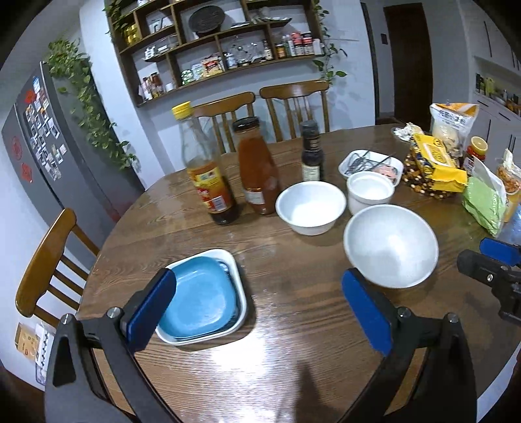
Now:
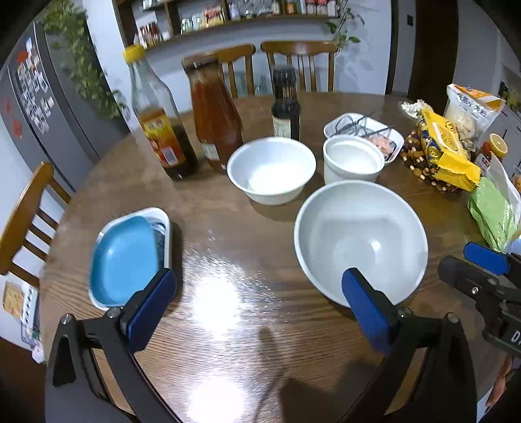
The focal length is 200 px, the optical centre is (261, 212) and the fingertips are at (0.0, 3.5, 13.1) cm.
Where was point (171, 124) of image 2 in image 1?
[221, 175]
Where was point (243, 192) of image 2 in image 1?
[290, 229]
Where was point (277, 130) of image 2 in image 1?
[307, 174]
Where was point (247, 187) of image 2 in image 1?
[295, 223]
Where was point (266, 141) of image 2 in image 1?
[302, 184]
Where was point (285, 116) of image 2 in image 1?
[314, 163]
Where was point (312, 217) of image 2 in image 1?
[353, 238]
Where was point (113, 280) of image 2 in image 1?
[182, 315]
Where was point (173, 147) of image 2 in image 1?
[223, 196]
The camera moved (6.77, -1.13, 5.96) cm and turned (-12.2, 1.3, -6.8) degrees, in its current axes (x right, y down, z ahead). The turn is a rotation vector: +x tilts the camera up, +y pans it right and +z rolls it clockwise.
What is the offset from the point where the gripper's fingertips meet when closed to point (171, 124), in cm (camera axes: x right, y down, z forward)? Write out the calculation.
In image 1: (221, 175)
Lens distortion: too large to triangulate
Estimated depth ≈ 25.5 cm
Right of the camera ≈ -13.4 cm
Down from the camera ≈ -13.2 cm
From the fingertips = (right, down, depth) − fingertips = (-13.4, -13.2, 25.5) − (0.0, 3.5, 13.1) = (-13.4, -16.7, 12.4) cm
Between the fingers? no
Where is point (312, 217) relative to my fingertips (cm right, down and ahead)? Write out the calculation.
In image 1: (353, 238)
Lens distortion: too large to triangulate
Estimated depth ≈ 20.5 cm
Right of the camera = (x − centre x) × depth / focal length = (312 − 261) × 20.5 / 200 = 5.2 cm
Down from the camera = (y − centre y) × depth / focal length = (217 − 212) × 20.5 / 200 = 0.5 cm
From the fingertips = (right, down, depth) − fingertips = (5.2, 0.5, 20.5) − (0.0, 3.5, 13.1) = (5.2, -3.0, 7.4) cm
Between the fingers? no
